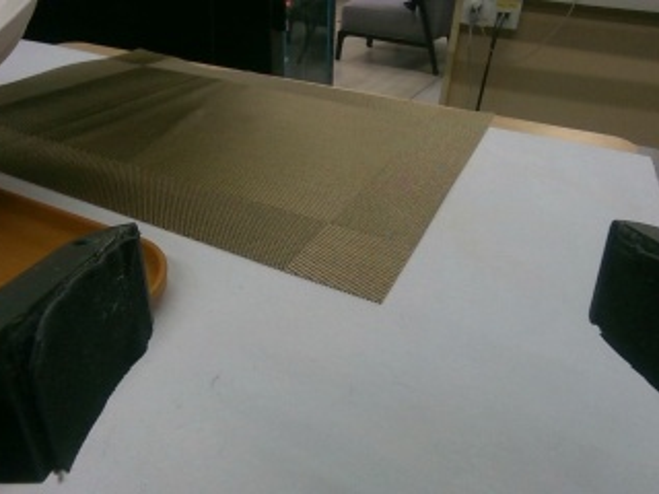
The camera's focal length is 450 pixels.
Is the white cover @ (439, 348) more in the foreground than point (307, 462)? no
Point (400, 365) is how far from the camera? roughly 7.0 inches
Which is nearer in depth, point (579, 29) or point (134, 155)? point (134, 155)
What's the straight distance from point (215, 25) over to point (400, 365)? roughly 57.5 inches
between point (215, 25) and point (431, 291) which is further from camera point (215, 25)
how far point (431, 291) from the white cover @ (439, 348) roughly 1.4 inches
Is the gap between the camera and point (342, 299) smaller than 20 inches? yes
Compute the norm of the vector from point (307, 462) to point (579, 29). roughly 59.9 inches
